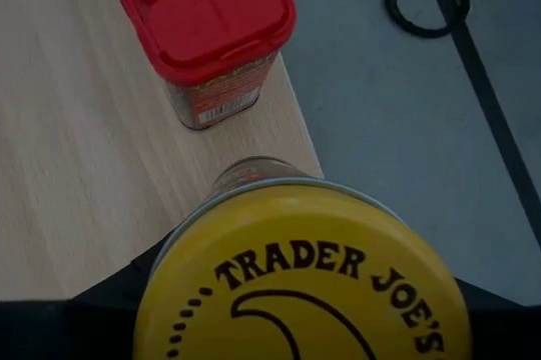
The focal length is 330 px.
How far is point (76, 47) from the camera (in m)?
0.174
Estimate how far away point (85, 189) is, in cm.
17.1
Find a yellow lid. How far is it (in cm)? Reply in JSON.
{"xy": [298, 278], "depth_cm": 4.9}
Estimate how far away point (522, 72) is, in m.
1.165
